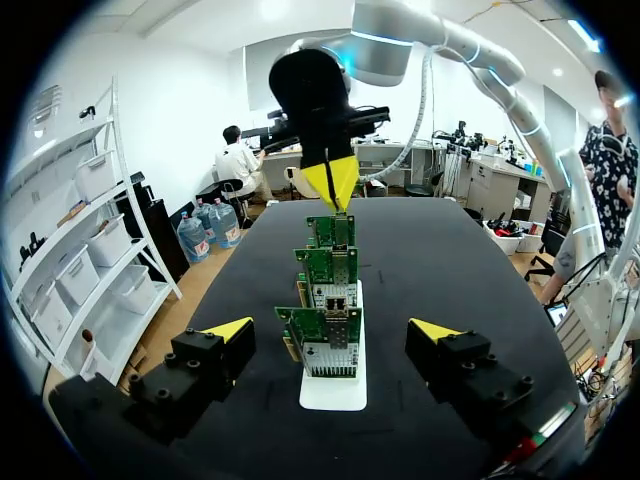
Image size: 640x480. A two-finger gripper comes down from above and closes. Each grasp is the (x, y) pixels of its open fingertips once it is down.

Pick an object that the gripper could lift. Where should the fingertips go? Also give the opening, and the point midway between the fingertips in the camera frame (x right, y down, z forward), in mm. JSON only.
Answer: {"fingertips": [[267, 333], [374, 321]], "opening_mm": 88, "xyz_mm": [-7, 68, 159]}

